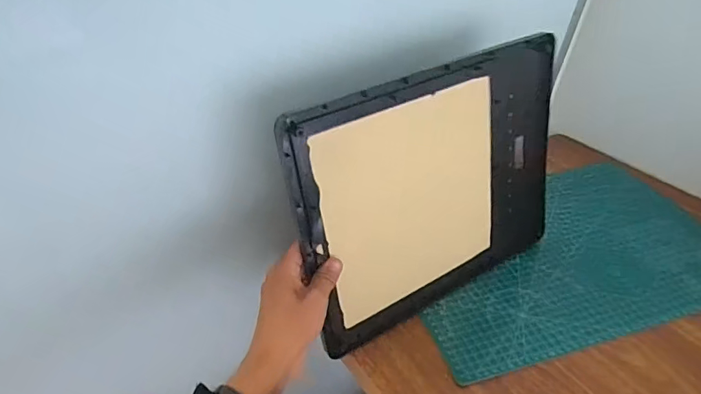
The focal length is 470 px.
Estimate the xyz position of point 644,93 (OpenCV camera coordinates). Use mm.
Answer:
(586, -206, 937)

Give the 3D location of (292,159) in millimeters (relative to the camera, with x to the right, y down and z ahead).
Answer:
(-50, -32, 410)

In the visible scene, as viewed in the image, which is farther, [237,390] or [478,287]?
[478,287]

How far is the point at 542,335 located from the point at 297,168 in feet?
1.123

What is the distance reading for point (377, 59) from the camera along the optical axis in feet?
2.494

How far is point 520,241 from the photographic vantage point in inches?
24.66

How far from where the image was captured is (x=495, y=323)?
0.547 metres

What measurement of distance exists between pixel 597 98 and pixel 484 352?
72.3 cm

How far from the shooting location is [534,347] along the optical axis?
52.1 cm

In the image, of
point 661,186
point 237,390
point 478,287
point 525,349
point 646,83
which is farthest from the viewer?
point 646,83

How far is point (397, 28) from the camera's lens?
0.767 metres

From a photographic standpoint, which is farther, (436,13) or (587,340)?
(436,13)

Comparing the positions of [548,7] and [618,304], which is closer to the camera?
[618,304]

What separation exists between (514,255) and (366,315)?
235mm

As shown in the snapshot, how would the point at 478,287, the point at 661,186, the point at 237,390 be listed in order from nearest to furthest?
the point at 237,390 < the point at 478,287 < the point at 661,186

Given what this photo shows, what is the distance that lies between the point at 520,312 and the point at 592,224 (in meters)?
0.218

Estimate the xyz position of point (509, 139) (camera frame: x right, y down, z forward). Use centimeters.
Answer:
(19.2, -6.9, 56.9)

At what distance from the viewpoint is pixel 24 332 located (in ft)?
1.699

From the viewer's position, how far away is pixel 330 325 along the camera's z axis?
0.498 metres

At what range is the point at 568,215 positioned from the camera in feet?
2.273

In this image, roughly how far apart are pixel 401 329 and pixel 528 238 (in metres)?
0.219

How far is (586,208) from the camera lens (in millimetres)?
701

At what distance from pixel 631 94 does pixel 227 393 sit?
95.8 centimetres
